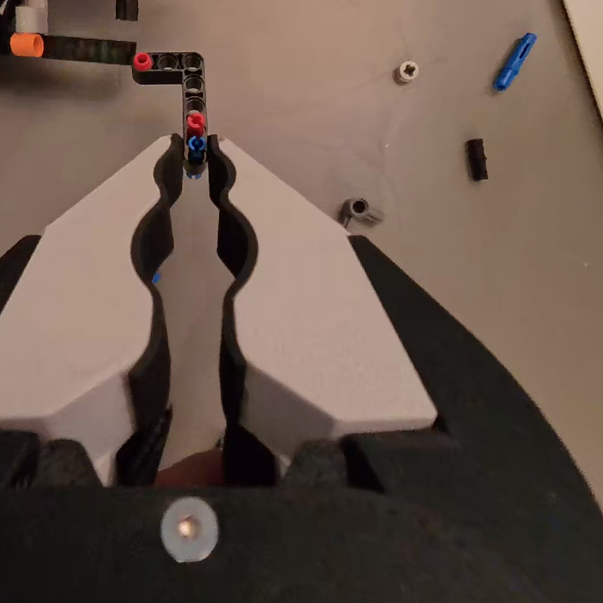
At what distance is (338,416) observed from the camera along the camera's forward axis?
2.81 inches

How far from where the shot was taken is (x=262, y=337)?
7.8cm

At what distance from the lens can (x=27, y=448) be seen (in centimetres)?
6.0

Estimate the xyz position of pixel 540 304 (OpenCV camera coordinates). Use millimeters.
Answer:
(88, -2, 219)

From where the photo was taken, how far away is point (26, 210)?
168 mm

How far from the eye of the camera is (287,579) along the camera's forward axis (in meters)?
0.054

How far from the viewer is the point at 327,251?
0.308 feet

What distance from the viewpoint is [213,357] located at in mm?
194

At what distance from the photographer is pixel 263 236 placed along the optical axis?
94 millimetres

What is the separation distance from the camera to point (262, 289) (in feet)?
0.279

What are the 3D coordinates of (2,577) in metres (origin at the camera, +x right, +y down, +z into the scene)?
(-0.028, 0.025, 0.048)
